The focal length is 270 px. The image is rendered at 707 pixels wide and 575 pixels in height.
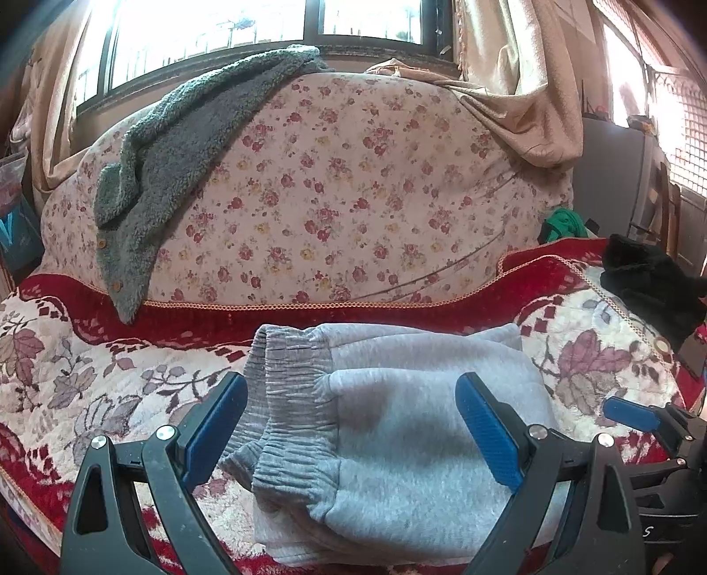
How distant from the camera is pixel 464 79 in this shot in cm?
63.9

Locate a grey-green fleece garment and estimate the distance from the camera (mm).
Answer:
[176,168], 441 mm

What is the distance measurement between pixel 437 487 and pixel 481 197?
63.4cm

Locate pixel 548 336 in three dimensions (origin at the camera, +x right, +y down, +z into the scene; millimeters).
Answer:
(353, 70, 391)

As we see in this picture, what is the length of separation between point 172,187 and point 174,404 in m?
0.427

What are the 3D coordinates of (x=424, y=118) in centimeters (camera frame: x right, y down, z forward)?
(16.8, -41.4, 51.4)

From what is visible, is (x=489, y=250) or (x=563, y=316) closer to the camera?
(x=563, y=316)

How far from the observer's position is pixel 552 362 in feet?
1.189

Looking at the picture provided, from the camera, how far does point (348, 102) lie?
49.0 cm

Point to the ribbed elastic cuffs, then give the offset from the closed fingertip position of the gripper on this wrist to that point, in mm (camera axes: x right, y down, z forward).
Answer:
[287, 398], offset (-44, 35, 45)

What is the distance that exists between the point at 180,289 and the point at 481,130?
0.788 metres

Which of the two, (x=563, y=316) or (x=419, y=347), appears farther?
(x=563, y=316)

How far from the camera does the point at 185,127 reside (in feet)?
1.409

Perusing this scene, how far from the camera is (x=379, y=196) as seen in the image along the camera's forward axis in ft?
1.787

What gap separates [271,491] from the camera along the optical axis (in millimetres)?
121

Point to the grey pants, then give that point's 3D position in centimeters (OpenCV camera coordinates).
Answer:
[397, 424], at (3.1, 8.4, 16.4)

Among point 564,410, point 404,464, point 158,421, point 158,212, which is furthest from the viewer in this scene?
point 158,212

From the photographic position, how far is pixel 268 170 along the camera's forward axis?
0.497 m

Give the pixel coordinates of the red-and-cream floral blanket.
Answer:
(89,380)

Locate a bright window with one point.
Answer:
(212, 26)

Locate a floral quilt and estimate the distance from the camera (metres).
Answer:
[332, 186], 0.521 metres

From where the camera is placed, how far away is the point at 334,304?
519 mm

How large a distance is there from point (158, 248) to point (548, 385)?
2.614 ft
